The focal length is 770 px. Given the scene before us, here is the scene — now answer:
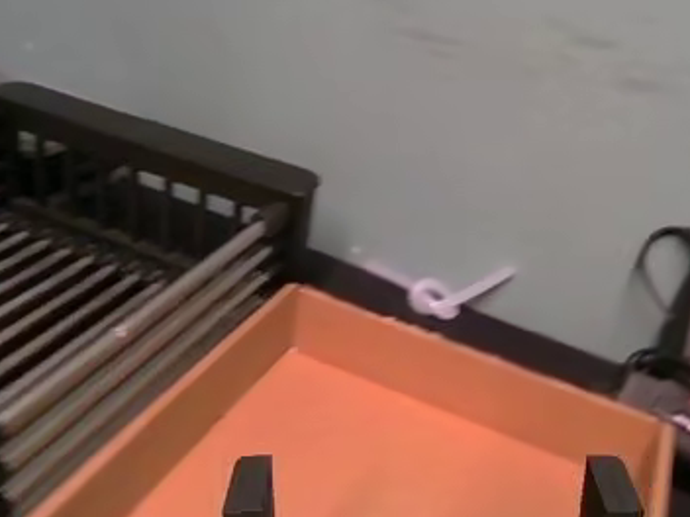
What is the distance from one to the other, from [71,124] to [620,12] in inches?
12.03

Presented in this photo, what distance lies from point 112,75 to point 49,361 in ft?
0.888

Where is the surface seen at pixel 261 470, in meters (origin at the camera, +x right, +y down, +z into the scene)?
(-0.019, 0.048, 0.177)

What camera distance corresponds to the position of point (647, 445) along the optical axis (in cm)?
35.4

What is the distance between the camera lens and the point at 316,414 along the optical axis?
0.386 meters

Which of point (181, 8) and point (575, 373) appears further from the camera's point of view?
point (181, 8)

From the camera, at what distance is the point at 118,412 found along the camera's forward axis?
0.314 m

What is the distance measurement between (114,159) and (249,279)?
113mm

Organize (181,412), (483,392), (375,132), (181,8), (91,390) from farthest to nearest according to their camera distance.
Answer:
(181,8), (375,132), (483,392), (181,412), (91,390)

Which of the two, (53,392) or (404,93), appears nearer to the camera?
(53,392)

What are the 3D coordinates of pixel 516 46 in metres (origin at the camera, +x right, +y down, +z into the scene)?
(0.093, -0.116, 0.412)

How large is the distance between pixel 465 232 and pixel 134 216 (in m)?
0.197

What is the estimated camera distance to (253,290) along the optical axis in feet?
1.307

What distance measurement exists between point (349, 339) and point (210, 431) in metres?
0.087

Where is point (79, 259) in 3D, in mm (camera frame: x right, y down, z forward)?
(-155, 0, 464)

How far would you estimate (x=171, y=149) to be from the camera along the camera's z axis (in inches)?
16.87

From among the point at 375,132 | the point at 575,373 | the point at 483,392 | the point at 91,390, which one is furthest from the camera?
the point at 375,132

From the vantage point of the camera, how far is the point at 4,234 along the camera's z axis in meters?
0.478

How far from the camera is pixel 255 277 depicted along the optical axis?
1.321 ft

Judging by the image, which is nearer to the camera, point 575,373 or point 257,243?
point 257,243

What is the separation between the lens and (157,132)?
447 millimetres

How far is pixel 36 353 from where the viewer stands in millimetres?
384

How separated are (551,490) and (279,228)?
0.184 metres
